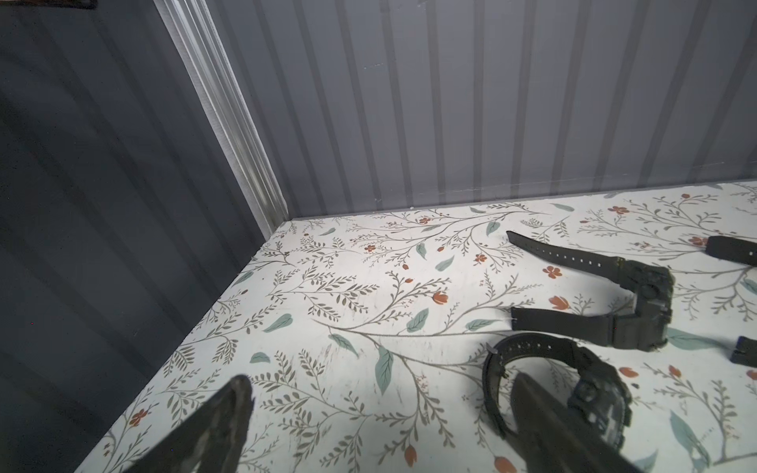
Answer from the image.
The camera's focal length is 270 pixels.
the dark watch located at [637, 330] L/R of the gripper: right
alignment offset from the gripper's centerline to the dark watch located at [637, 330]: right by 17.6 cm and down by 4.6 cm
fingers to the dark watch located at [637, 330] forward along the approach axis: 7.1 cm
